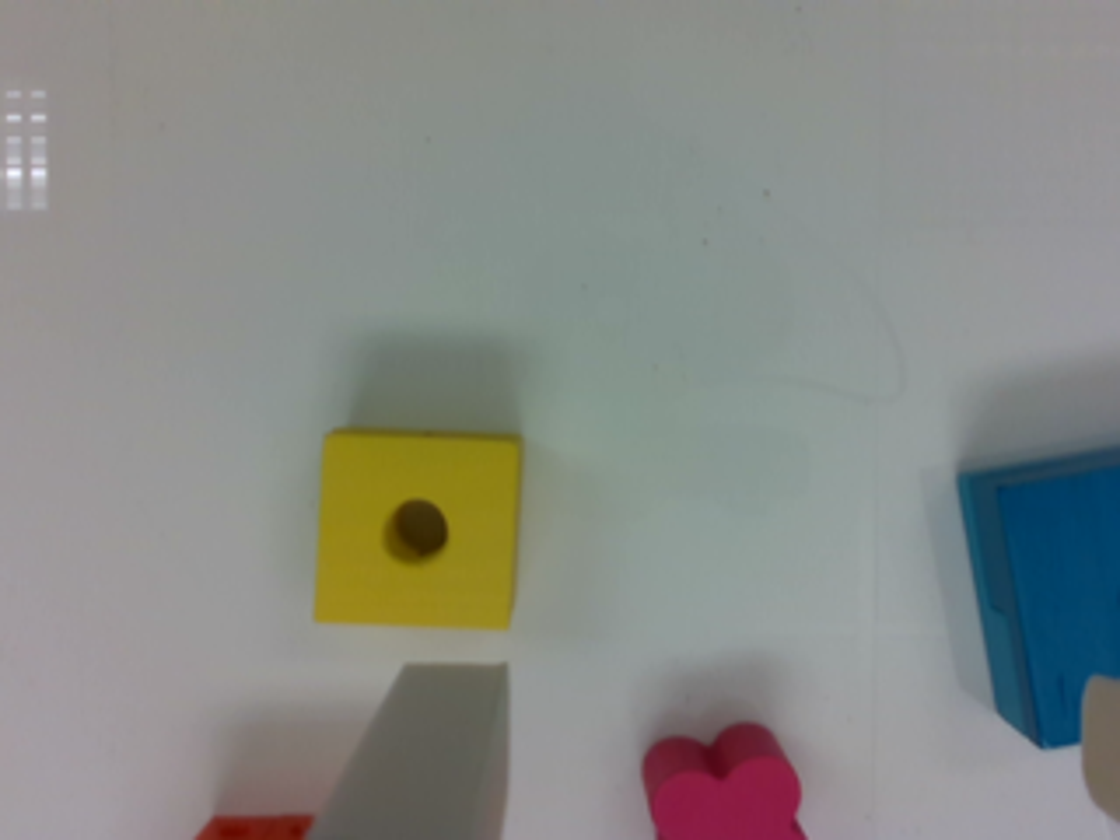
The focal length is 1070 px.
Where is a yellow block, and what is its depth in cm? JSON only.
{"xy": [418, 516], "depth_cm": 29.6}
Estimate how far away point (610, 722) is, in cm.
30.5
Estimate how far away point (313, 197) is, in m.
0.299
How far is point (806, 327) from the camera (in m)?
0.301
